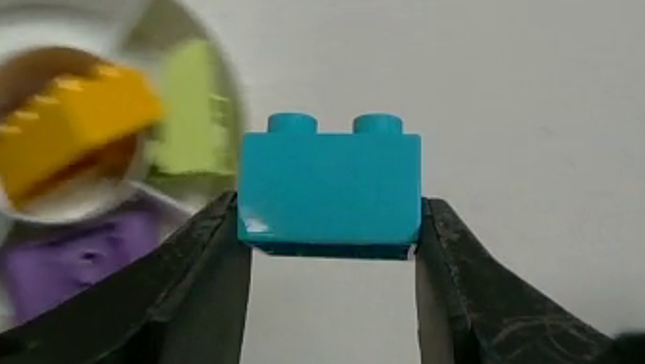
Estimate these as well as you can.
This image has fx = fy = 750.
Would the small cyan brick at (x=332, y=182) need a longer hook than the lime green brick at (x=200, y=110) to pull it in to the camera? no
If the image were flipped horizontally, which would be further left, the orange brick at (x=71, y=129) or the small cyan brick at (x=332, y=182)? the small cyan brick
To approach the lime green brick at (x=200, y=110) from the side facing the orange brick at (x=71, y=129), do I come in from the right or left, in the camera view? left
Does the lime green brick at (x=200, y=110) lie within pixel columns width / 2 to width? no
